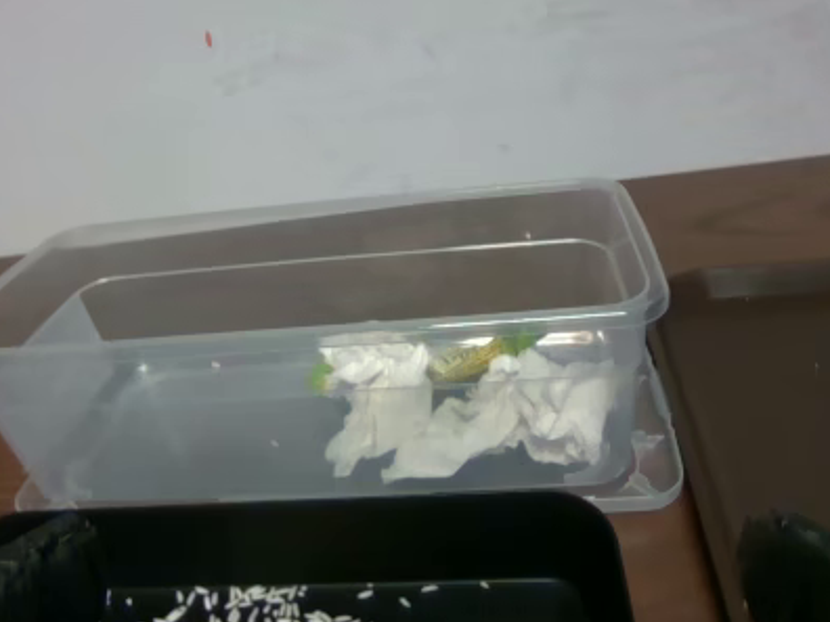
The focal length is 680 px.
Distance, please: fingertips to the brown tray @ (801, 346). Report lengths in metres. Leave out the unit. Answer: 0.35
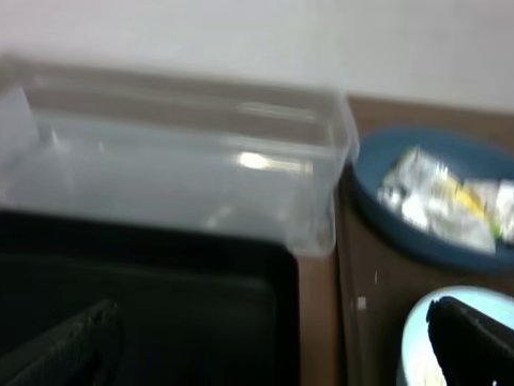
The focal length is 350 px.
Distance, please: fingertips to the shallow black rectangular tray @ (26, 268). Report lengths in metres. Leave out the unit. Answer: 0.25
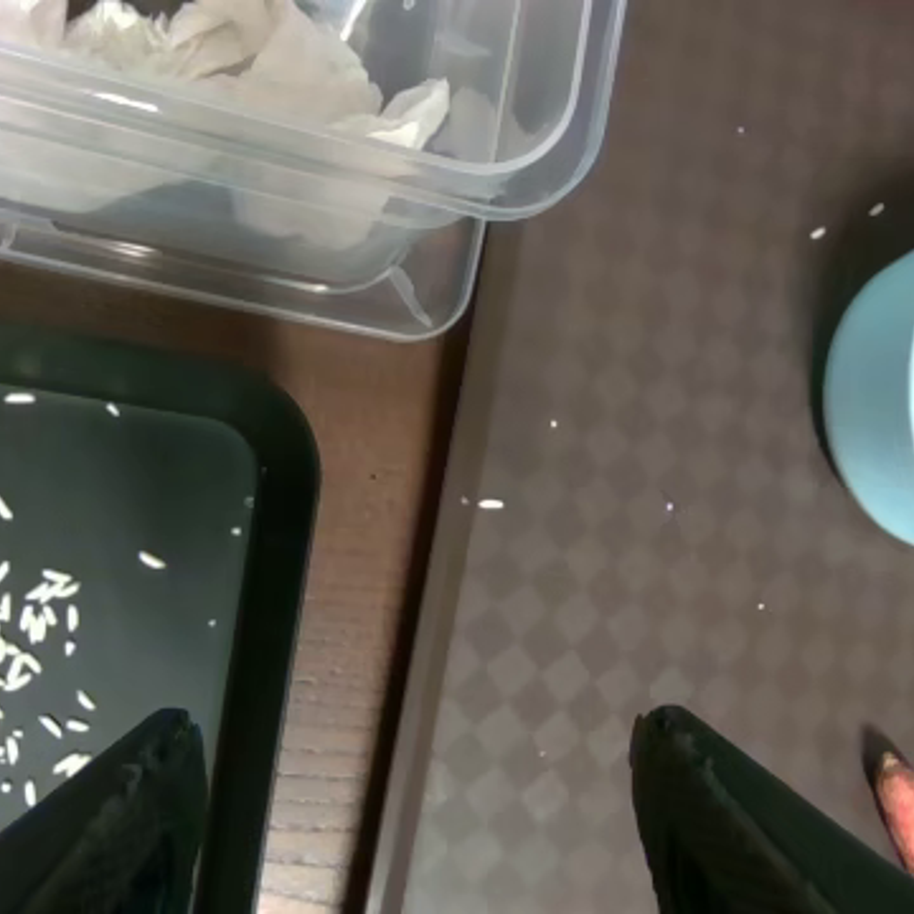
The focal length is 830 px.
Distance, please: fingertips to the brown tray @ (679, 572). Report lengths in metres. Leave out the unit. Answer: 0.18
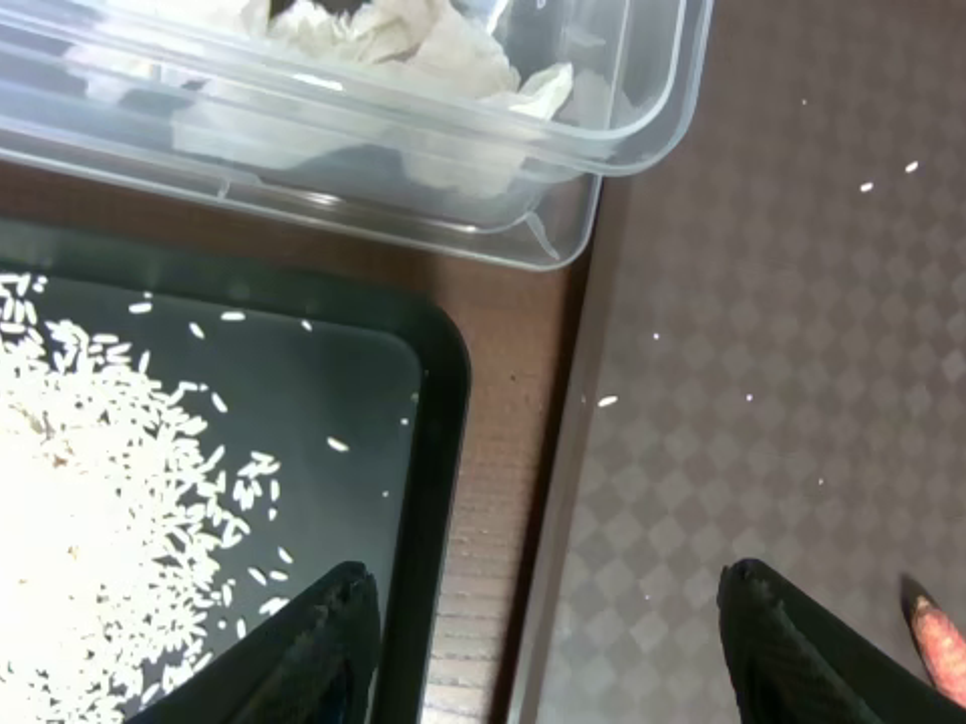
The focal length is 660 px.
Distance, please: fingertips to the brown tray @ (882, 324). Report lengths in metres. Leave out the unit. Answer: 0.23
